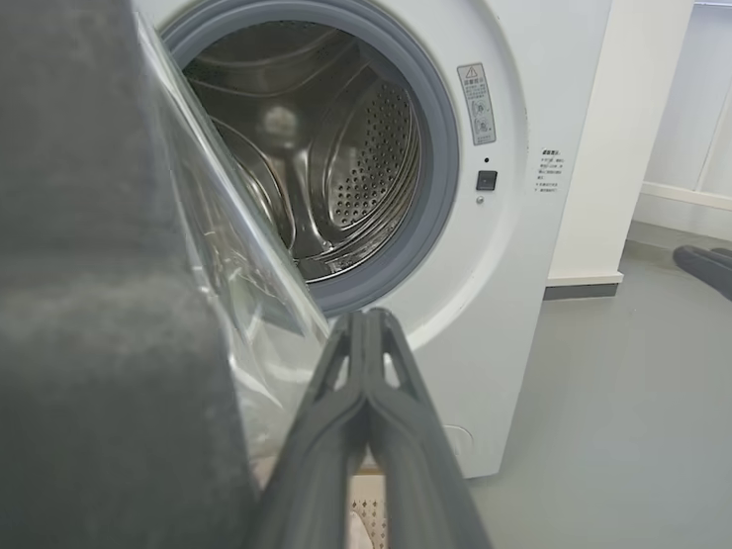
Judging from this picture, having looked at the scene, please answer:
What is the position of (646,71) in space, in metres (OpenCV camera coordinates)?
(0.689, -0.502, 1.159)

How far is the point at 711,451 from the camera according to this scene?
2.757ft

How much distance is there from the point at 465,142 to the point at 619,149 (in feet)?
3.04

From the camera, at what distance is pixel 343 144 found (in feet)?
2.88

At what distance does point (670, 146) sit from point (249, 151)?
5.303 feet

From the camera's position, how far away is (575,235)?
1310 millimetres

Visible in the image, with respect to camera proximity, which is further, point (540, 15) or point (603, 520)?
point (603, 520)

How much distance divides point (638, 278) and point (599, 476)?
981 millimetres

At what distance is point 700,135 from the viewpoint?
1662 millimetres

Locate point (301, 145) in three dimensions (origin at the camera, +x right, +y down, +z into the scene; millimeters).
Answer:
(-115, -228, 865)

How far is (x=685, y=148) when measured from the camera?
1.71 metres

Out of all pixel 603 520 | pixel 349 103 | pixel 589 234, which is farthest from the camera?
pixel 589 234

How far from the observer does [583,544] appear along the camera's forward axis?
2.185ft

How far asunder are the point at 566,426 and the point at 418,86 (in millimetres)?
709

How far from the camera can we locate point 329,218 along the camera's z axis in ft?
3.06

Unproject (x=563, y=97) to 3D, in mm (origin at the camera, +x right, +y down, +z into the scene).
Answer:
(205, -185, 498)

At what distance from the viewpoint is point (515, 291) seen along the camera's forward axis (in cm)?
59.2

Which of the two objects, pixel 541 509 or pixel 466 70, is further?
pixel 541 509

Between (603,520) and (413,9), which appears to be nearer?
(413,9)

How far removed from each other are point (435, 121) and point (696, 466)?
77.9 cm

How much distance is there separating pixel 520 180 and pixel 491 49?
13.9 centimetres

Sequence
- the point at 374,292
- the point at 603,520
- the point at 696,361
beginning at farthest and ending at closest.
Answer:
the point at 696,361
the point at 603,520
the point at 374,292

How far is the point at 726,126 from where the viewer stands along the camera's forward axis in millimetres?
1606
